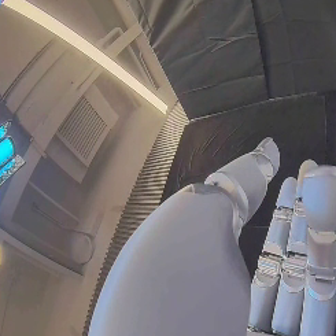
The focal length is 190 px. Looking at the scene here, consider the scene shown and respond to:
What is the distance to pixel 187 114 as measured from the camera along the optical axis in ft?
4.799

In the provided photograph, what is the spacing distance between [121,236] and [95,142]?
2.945 feet

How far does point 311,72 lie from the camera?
0.822 m

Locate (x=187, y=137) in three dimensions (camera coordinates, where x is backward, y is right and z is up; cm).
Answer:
(-137.5, 13.4, 17.6)

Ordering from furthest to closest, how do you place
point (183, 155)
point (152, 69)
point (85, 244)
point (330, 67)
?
point (152, 69) > point (85, 244) > point (183, 155) > point (330, 67)

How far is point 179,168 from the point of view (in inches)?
49.48

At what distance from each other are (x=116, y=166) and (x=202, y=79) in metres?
1.158

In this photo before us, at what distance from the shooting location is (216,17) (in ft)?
3.189

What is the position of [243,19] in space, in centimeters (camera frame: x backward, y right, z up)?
(-89.6, 34.9, 68.2)

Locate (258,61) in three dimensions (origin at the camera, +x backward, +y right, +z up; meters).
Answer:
(-0.969, 0.480, 0.531)

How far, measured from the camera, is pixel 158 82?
9.100 ft

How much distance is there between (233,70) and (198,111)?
1.265ft

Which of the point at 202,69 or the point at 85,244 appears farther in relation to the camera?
the point at 85,244

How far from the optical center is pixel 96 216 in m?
1.766

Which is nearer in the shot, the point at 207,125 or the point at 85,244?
the point at 207,125

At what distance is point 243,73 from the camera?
105.8 centimetres

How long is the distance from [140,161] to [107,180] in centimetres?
37.8

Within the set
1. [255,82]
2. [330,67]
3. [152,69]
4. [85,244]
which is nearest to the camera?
[330,67]

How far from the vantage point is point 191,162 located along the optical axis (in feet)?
3.924

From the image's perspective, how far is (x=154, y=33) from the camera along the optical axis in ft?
4.054

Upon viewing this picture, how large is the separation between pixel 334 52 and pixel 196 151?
95.7 cm

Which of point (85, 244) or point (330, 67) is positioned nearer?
point (330, 67)

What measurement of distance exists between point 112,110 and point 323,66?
195.4 centimetres
